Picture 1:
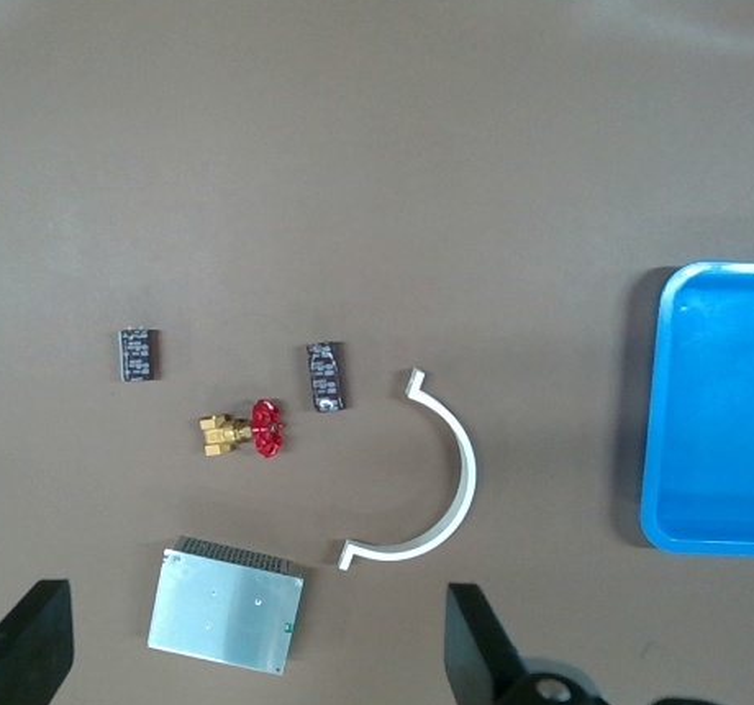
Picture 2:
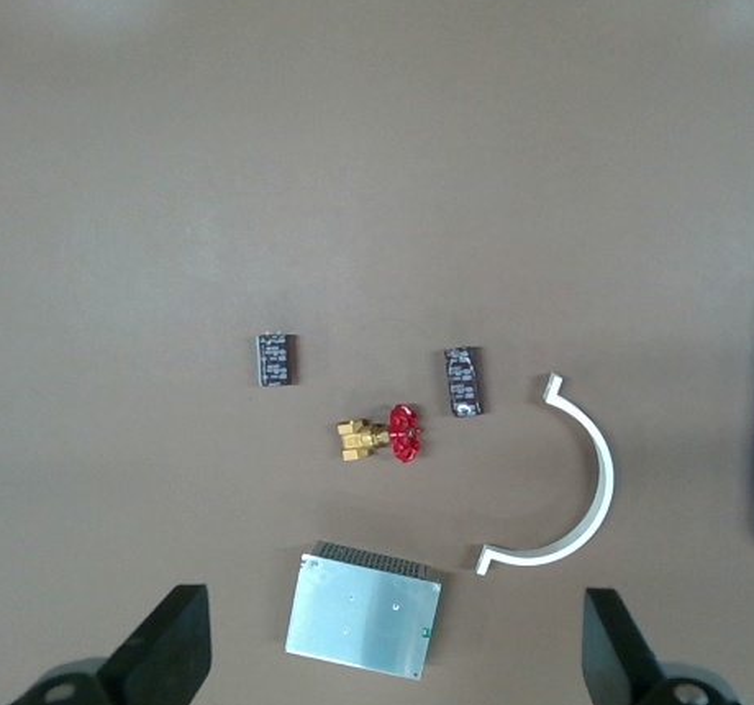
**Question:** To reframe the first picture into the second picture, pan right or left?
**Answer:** Left

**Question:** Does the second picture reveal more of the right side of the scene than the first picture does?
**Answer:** No

